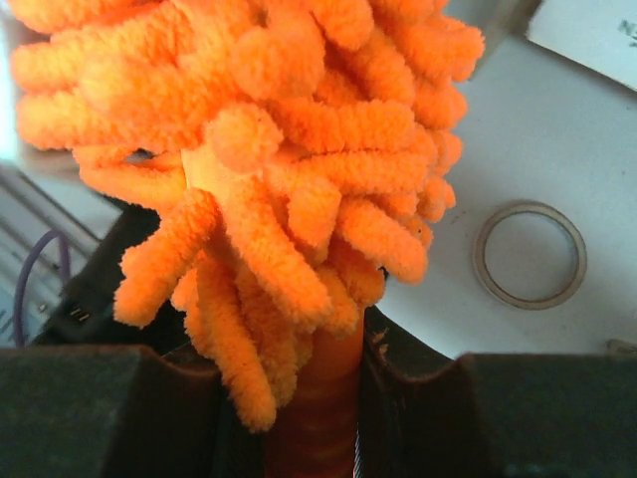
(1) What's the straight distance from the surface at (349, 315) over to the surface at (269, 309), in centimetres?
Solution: 1.8 cm.
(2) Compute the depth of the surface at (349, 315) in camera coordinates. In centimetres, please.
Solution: 8.2 cm.
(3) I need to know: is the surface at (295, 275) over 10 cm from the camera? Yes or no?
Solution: No.
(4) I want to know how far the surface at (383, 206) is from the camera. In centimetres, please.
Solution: 8.3 cm.
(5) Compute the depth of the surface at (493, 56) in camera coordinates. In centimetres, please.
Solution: 37.2 cm.
